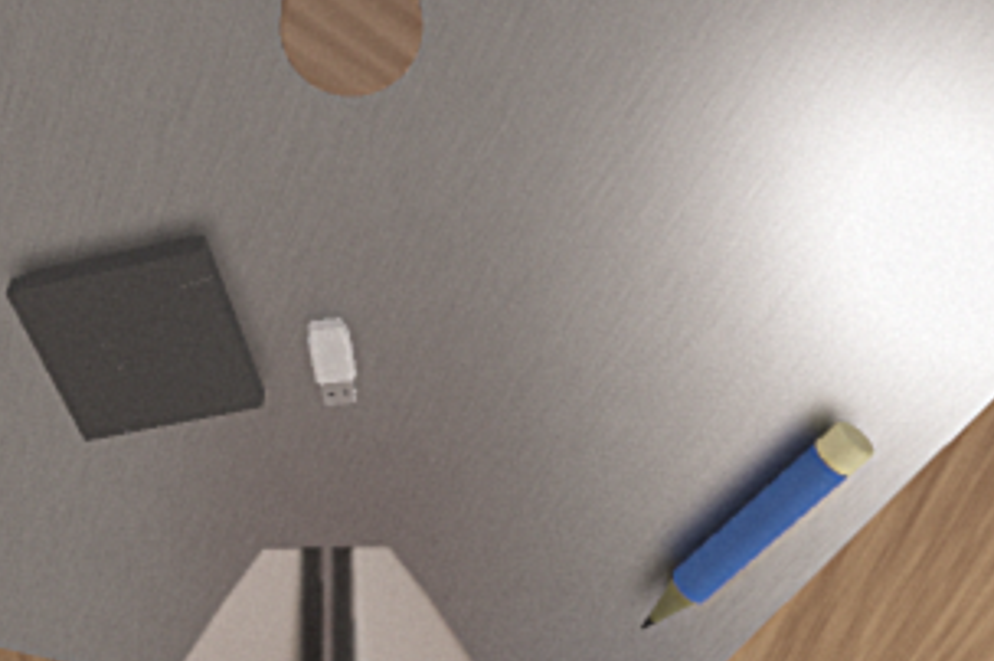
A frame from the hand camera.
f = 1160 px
What forward distance along the gripper's pointing direction separates the fingertips from the tile (centimeters)? Return JSON.
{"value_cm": 26.4}
Would you need to slide right to line up with the tile? Return JSON.
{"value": false}
50 centimetres forward along the gripper axis — would that still leave it short of the marker? Return JSON.
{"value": false}
Suppose you drive the end effector forward by 50 centimetres. Would you still come up short of the cylinder? Return JSON.
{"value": false}
